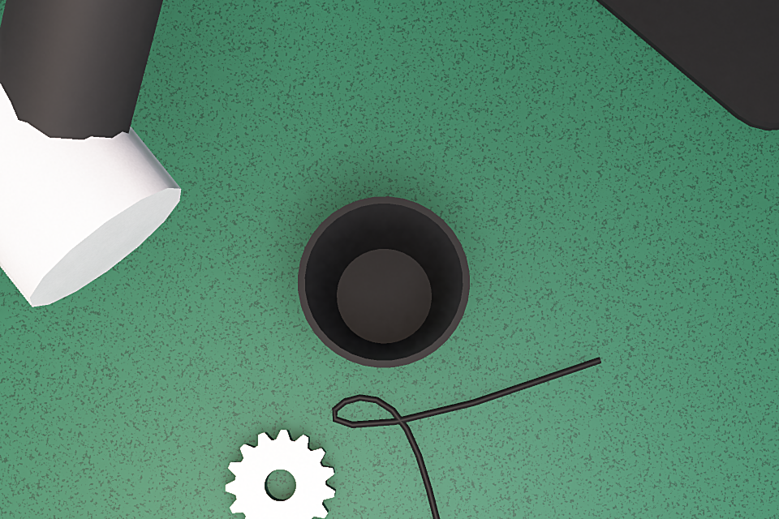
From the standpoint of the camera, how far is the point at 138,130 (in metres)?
0.674

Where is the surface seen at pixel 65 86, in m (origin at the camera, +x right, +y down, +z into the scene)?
(-0.089, -0.048, 0.389)

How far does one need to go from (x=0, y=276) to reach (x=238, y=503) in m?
0.156

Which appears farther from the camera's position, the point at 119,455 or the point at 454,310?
the point at 119,455

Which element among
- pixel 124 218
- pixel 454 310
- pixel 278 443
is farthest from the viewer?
pixel 278 443

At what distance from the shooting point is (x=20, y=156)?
1.287ft

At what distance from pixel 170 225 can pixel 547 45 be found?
7.84 inches

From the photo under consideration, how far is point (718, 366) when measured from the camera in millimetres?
662

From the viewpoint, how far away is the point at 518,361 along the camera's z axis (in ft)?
2.172

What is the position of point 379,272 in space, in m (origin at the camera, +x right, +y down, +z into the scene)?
(-0.005, 0.006, 0.663)

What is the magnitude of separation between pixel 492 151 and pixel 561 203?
0.041 meters

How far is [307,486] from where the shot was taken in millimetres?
639

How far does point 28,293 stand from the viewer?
1.320 ft

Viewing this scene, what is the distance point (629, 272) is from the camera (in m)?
0.667

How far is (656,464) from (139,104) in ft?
0.973

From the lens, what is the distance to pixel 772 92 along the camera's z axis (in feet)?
2.185

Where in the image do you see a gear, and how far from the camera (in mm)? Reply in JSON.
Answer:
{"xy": [290, 461], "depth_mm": 640}

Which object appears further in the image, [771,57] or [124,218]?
[771,57]
